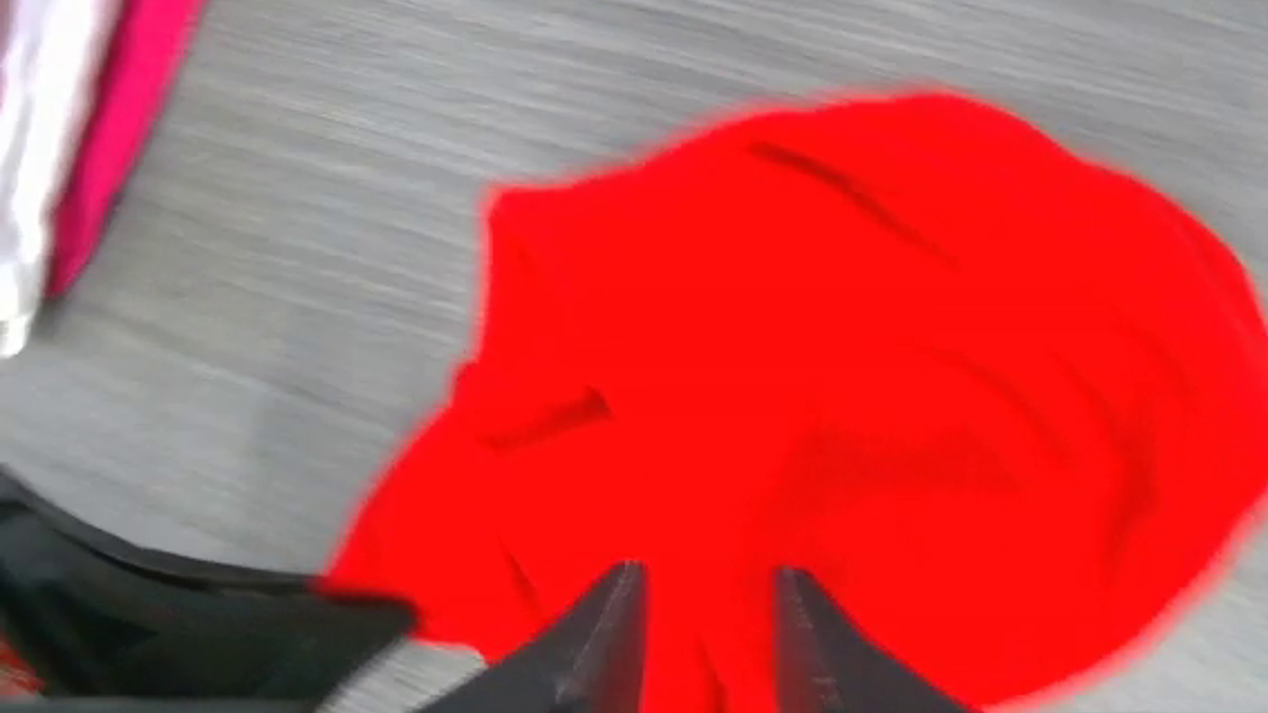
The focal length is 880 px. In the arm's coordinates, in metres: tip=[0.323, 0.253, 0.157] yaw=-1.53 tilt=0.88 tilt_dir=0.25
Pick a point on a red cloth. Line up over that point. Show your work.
Red cloth: pixel (888, 346)
Going straight down, the gripper lands at: (804, 532)
Error right in the image ≈ 0.023 m
Error up in the image ≈ 0.055 m
Image right, in the arm's axes = (cos(yaw), sin(yaw)) = (cos(-1.53), sin(-1.53)) = (0.041, -0.999)
Image up, in the arm's axes = (-sin(yaw), cos(yaw)) = (0.999, 0.041)
Move = error right × image right + error up × image up = 0.023 × (0.041, -0.999) + 0.055 × (0.999, 0.041) = (0.056, -0.021) m
Target = tip + move = (0.323, 0.253) + (0.056, -0.021) = (0.379, 0.232) m
Distance to move = √(0.056² + (-0.021)²) = 0.060 m
Lined up already (within 0.02 m)? 0.060 ≥ 0.02, so no
